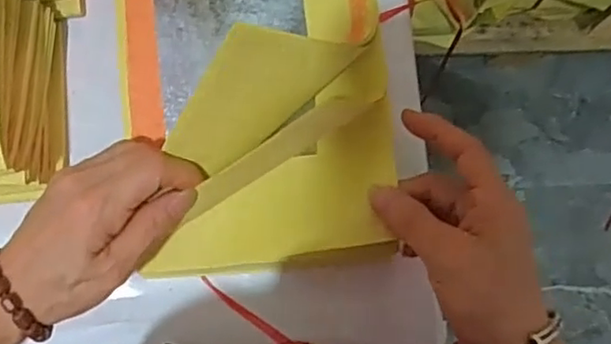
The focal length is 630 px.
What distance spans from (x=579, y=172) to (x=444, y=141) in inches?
45.88

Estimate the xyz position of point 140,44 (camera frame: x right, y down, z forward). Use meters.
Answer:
(-0.101, -0.077, 0.374)

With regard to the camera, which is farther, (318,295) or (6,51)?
(318,295)

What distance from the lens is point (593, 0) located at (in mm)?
1103

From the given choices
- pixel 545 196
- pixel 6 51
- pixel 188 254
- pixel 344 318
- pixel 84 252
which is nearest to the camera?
pixel 84 252

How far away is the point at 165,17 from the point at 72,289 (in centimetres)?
17.5

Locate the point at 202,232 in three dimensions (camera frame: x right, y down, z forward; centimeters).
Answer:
(-6.2, 3.5, 37.1)

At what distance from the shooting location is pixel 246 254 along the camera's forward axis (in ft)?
1.214

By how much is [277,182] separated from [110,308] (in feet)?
0.438

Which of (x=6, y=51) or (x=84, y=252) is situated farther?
(x=6, y=51)

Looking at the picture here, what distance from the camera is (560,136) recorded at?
1415 mm

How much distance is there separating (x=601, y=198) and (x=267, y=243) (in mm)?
1201

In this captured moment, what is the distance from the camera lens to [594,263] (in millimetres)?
1380

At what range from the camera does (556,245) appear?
1379mm

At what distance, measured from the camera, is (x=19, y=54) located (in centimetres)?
34.3

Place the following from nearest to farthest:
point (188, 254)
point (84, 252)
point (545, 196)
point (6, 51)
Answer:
point (84, 252)
point (6, 51)
point (188, 254)
point (545, 196)

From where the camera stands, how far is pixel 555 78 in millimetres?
1421

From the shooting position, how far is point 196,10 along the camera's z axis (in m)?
0.383

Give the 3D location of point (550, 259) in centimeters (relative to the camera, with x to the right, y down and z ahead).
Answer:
(50.0, 17.9, 137.3)

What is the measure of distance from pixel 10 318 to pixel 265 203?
150mm

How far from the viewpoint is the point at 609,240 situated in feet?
4.542

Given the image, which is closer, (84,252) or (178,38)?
(84,252)

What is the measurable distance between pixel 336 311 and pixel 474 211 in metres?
0.130
